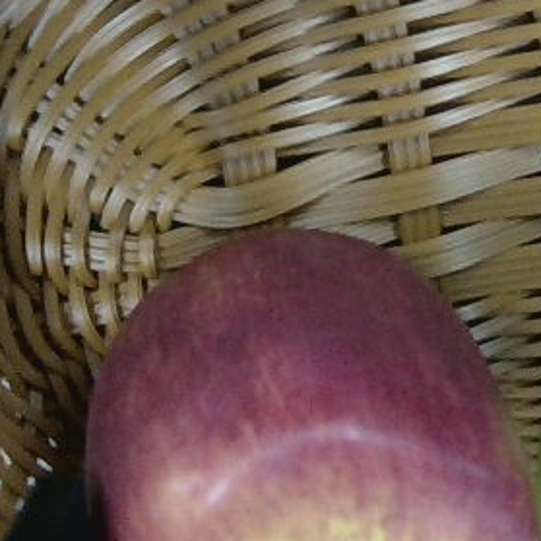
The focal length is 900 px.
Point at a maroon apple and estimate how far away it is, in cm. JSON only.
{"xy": [305, 452], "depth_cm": 12.8}
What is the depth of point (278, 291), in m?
0.15
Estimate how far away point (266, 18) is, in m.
0.17
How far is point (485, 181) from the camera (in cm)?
18.5
